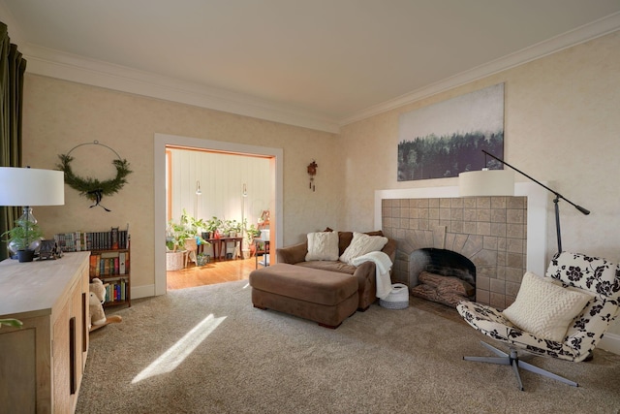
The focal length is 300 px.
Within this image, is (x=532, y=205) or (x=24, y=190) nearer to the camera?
(x=24, y=190)

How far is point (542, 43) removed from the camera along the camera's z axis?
2980mm

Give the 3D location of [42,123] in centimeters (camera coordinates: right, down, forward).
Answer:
(-290, -90, 326)

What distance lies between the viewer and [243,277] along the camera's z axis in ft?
16.7

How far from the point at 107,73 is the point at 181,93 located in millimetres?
830

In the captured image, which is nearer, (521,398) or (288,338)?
(521,398)

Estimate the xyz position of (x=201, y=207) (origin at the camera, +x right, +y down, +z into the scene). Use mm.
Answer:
(-2550, 23, 7035)

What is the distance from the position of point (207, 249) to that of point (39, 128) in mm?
3999

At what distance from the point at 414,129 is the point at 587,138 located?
1.91m

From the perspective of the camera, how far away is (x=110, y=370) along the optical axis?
223 cm

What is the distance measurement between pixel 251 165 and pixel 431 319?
19.1 ft

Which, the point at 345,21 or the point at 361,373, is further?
the point at 345,21

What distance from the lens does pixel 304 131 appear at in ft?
17.4

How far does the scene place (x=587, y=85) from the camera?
2777 millimetres

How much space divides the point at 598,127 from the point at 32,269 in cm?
454

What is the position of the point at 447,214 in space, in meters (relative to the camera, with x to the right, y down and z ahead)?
(1.77, 0.10, 3.88)

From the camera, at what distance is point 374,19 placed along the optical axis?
2.60 metres

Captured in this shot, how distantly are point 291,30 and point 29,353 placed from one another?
2860 mm

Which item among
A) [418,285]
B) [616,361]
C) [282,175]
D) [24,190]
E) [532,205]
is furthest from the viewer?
[282,175]

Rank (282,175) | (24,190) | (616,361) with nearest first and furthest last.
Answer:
(24,190), (616,361), (282,175)

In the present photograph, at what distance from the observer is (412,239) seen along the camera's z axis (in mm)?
4281

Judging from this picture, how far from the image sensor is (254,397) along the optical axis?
1.95m

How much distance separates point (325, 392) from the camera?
6.58ft
